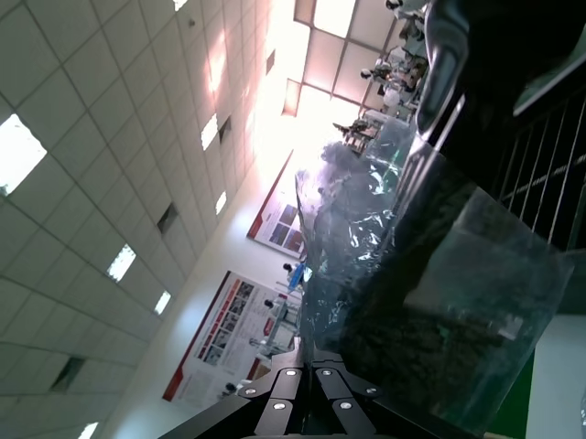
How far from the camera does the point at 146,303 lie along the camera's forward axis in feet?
22.636

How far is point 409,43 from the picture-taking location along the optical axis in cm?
400.5

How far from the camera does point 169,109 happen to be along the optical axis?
5.190m

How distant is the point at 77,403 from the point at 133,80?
16.975 ft

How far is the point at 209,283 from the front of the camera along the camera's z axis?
8587 mm

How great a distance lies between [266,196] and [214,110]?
3336 mm

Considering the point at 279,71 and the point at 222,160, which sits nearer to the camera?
the point at 222,160

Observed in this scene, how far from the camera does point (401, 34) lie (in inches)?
161.45

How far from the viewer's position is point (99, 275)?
5.065 meters

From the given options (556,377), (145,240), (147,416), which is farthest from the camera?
(147,416)

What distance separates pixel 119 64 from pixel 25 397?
14.075ft

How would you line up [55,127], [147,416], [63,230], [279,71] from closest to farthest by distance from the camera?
1. [55,127]
2. [63,230]
3. [147,416]
4. [279,71]

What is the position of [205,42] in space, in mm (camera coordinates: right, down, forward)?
(-1289, -2662, 5411)

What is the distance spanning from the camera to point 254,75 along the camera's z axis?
7693mm

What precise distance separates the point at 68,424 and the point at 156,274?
2729mm

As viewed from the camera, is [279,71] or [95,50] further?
[279,71]

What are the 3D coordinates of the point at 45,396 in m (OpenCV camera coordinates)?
(-3.393, 2.472, 4.916)

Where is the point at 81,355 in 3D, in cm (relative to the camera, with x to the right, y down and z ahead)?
(-317.1, 208.0, 538.1)

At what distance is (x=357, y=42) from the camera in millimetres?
8411

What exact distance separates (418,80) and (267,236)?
18.183 ft

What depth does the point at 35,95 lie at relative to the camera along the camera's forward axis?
3099 mm

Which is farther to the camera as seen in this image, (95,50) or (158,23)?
(158,23)

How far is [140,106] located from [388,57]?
416.5 centimetres
